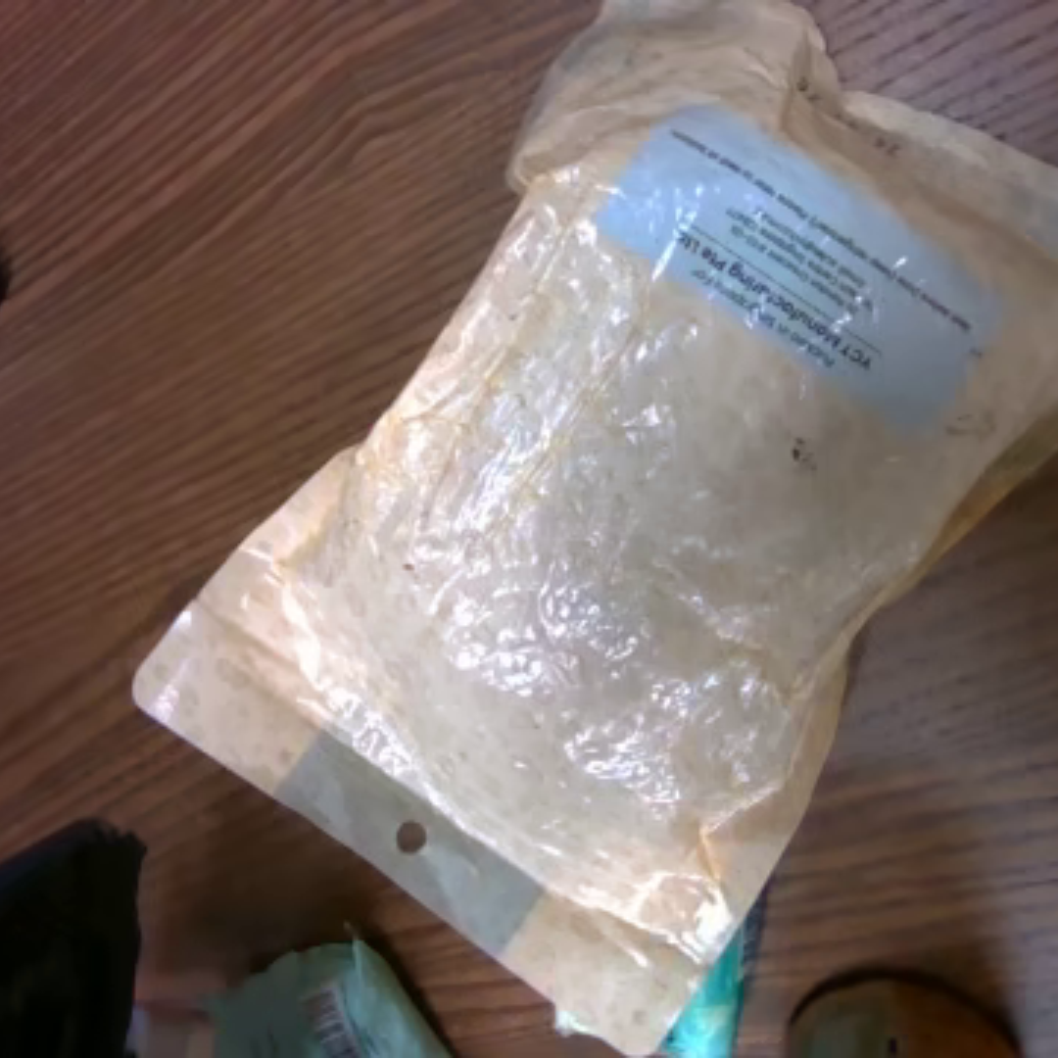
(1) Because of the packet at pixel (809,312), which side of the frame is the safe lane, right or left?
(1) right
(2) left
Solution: 2
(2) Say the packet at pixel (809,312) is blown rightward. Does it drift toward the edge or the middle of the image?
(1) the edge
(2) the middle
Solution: 1
